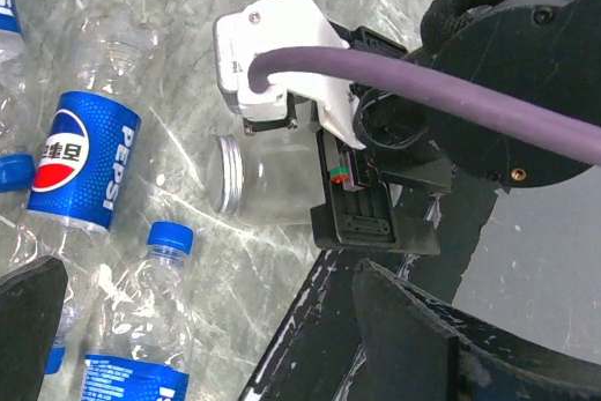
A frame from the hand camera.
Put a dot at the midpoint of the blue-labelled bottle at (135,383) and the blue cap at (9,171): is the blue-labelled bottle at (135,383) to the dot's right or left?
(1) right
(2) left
(1)
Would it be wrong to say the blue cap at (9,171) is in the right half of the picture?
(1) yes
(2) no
(1)
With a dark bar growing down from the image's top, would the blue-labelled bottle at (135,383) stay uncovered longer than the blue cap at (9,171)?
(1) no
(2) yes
(2)
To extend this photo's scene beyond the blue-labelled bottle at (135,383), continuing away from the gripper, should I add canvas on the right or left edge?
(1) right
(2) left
(2)
